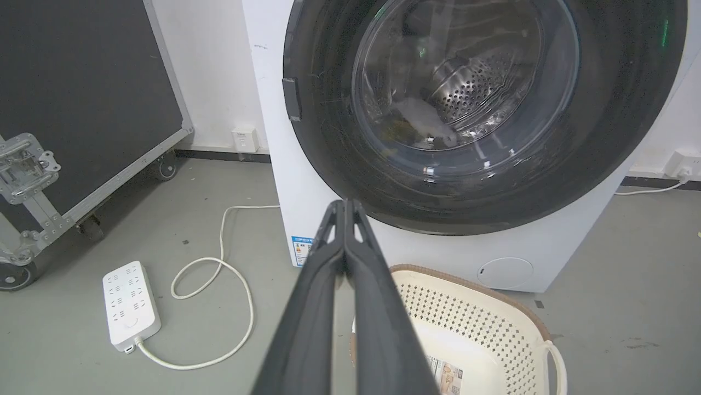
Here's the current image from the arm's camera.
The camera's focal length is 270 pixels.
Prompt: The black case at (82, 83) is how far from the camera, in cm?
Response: ~68.8 cm.

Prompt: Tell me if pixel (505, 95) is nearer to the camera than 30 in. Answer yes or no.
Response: Yes.

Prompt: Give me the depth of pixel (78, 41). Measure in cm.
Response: ~65.9 cm.

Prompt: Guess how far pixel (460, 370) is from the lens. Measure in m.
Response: ~0.511 m.

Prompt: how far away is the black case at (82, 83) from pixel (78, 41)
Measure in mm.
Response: ~104 mm.

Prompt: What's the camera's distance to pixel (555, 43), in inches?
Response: ~13.7 in.

